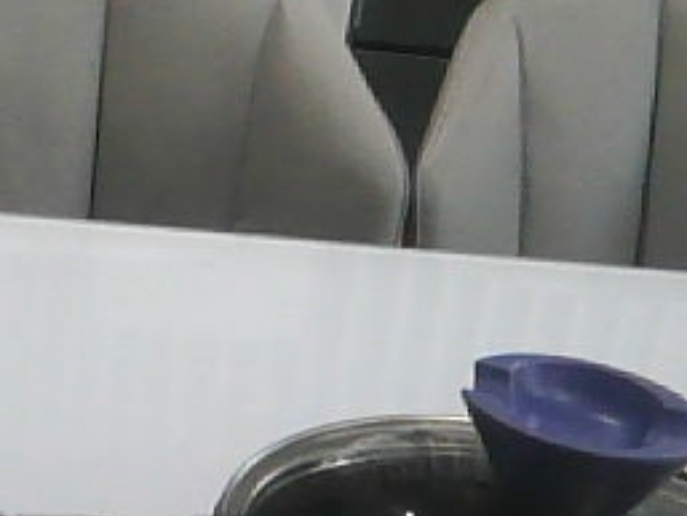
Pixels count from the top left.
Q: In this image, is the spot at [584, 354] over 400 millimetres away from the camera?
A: yes
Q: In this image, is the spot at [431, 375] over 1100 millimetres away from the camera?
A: no
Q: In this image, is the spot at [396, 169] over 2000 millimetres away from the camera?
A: no
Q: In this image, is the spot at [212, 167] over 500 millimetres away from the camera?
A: yes
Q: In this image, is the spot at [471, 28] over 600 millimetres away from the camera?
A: yes
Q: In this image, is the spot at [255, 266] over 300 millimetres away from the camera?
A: yes
